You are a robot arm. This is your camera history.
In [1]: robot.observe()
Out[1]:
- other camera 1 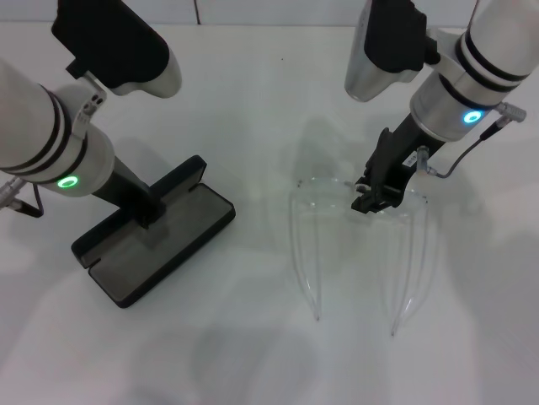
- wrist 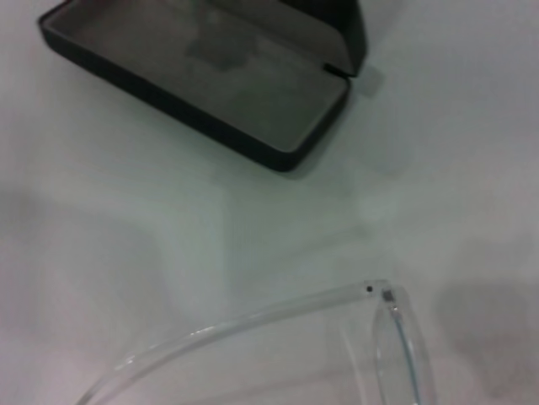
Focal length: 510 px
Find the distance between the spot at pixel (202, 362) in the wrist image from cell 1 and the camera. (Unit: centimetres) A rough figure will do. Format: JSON {"value_cm": 24}
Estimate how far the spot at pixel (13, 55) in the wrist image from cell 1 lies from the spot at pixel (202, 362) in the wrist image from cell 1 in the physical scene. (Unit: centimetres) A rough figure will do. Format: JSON {"value_cm": 21}
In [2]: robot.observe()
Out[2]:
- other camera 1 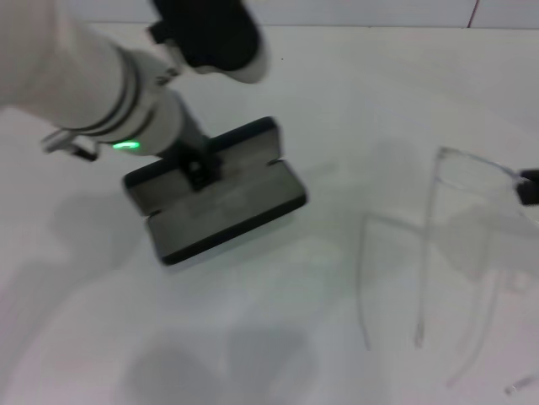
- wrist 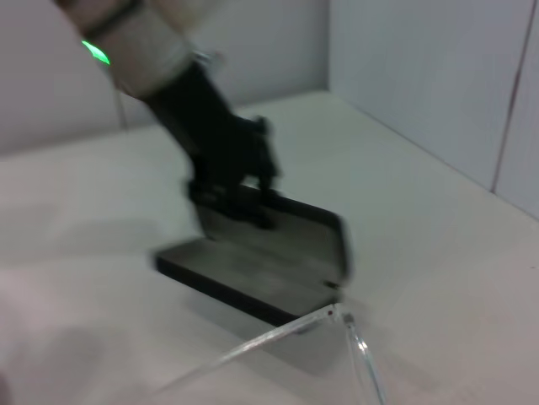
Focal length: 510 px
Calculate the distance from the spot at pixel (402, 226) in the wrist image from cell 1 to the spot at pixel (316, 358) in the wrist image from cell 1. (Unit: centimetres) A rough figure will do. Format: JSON {"value_cm": 8}
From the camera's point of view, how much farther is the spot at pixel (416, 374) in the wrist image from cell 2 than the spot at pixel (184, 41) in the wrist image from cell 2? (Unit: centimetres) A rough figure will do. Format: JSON {"value_cm": 8}
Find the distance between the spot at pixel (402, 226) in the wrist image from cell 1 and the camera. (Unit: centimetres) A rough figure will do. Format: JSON {"value_cm": 26}
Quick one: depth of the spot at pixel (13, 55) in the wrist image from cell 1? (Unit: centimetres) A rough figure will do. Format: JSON {"value_cm": 30}
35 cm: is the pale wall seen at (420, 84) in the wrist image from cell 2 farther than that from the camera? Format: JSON {"value": true}
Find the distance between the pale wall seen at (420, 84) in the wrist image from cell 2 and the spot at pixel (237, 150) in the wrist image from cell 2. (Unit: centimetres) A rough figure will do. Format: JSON {"value_cm": 40}
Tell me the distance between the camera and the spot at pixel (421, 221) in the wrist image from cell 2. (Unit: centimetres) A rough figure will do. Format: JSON {"value_cm": 61}
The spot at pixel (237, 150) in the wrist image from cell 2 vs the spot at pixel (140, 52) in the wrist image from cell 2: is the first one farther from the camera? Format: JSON {"value": true}
